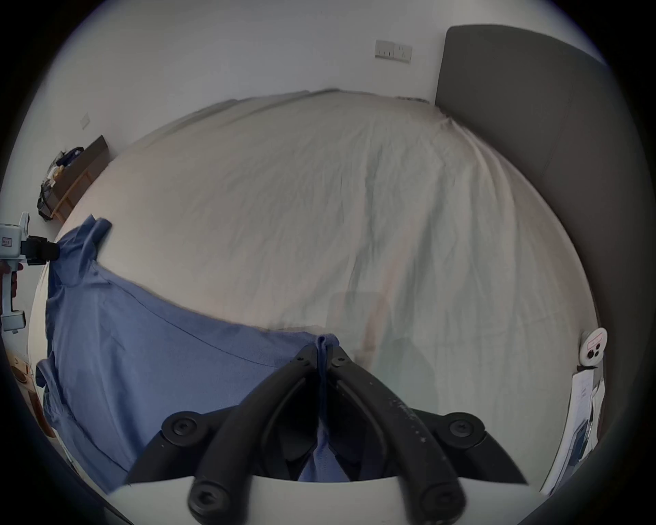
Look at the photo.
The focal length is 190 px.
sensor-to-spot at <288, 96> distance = 26 inches
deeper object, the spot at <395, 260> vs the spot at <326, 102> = the spot at <326, 102>
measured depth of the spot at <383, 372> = 5 inches
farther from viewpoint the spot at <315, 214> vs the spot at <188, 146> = the spot at <188, 146>
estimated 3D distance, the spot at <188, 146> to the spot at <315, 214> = 20 inches
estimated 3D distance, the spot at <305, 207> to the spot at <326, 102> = 25 inches
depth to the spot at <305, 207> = 9 inches
